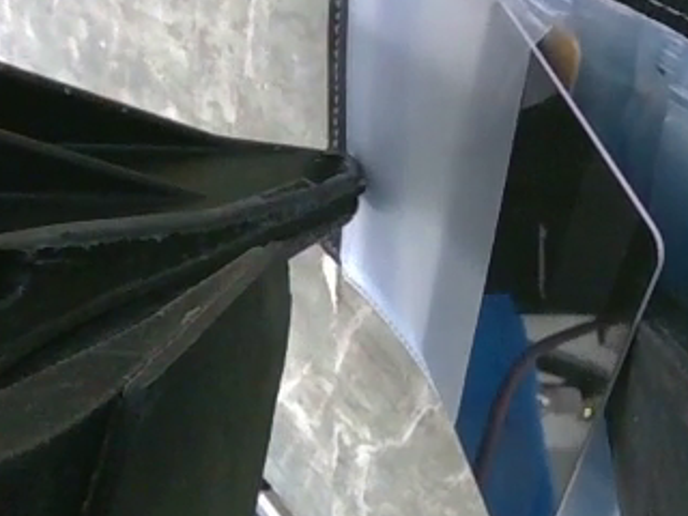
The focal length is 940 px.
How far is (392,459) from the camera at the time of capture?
0.24m

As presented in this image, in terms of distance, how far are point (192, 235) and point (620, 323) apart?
0.07 m

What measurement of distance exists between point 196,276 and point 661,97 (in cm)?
8.3

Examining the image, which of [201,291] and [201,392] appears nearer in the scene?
[201,392]

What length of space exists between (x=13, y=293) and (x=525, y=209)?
75 millimetres

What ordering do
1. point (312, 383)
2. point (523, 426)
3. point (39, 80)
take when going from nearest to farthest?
point (523, 426) < point (39, 80) < point (312, 383)

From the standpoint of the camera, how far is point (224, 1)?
242 mm

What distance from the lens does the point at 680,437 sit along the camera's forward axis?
0.09 meters

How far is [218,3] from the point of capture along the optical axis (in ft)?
0.81

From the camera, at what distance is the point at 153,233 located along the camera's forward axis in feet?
0.50

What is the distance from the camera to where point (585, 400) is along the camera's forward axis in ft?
0.46

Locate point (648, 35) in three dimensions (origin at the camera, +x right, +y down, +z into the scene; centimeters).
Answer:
(4.2, -3.1, 12.4)

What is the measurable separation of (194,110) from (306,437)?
10.3 cm

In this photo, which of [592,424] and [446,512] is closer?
[592,424]

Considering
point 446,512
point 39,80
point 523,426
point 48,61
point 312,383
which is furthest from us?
point 48,61

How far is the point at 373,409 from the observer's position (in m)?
0.24

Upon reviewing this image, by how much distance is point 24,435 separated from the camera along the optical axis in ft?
0.26

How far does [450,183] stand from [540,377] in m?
0.04

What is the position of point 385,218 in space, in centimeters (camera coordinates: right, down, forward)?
(0.9, -0.8, 19.1)

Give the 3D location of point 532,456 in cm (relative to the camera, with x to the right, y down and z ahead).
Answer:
(3.1, 3.2, 15.2)

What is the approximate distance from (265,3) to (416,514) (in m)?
0.13

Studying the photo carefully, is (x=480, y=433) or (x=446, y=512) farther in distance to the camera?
(x=446, y=512)

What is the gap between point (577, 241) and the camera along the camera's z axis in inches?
5.25
